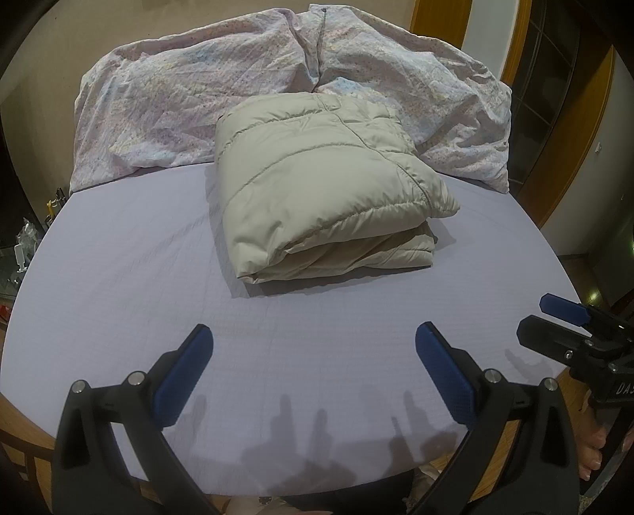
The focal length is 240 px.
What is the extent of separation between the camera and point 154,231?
296 mm

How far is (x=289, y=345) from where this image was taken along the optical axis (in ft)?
0.739

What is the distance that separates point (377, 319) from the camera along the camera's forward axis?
0.840 feet

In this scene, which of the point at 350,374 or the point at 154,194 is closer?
the point at 350,374

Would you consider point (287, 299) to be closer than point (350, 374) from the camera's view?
No

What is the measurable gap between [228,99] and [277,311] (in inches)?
15.59

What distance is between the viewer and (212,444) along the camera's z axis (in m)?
0.151

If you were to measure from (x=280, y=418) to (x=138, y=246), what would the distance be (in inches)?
11.21

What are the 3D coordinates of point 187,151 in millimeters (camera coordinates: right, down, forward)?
(-254, -212, 399)

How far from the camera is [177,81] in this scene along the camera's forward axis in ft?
1.029

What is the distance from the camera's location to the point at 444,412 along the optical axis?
18.8 cm

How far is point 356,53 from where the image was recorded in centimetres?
36.1

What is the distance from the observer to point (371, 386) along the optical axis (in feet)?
0.677

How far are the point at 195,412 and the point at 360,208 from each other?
0.243 m

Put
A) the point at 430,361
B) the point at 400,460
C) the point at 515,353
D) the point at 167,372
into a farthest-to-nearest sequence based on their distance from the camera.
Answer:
the point at 515,353
the point at 400,460
the point at 430,361
the point at 167,372

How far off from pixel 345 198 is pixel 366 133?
14.4 cm

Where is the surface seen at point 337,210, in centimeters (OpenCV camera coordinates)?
(1.8, -4.2, 21.5)

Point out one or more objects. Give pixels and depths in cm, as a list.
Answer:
- rumpled floral duvet (167, 106): 33.6 cm
- folded beige puffer jacket (324, 189): 22.1 cm
- bed (117, 277): 23.8 cm
